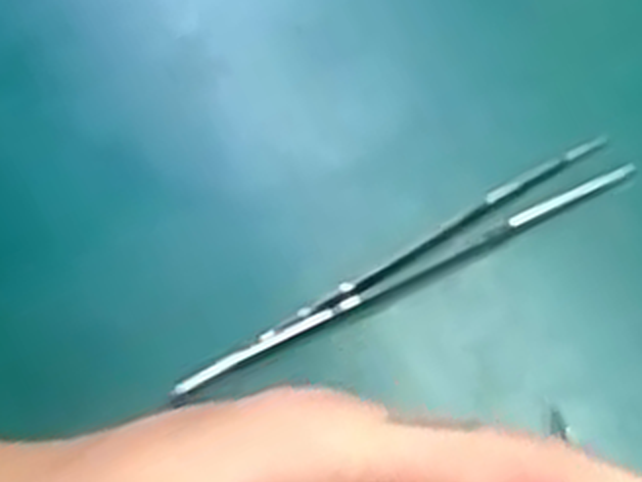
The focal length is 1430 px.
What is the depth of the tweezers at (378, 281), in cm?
37.1
